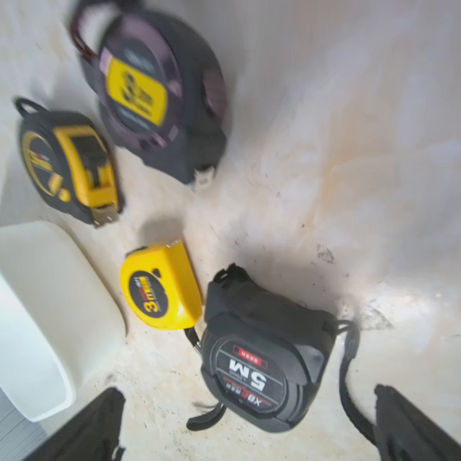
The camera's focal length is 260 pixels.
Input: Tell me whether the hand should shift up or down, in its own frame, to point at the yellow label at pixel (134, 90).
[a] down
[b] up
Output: [b]
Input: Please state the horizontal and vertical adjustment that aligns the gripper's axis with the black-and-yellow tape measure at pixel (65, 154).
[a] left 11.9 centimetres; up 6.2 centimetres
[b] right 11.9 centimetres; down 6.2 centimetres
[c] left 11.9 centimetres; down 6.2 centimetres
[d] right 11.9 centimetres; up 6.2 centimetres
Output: [a]
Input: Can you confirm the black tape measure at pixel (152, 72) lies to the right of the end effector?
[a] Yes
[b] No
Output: [b]
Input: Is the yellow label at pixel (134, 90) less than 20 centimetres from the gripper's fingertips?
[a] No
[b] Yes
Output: [b]
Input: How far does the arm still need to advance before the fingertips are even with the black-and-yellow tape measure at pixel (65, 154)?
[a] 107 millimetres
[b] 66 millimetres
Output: [a]
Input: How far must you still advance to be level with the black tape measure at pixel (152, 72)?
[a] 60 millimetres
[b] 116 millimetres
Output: [a]
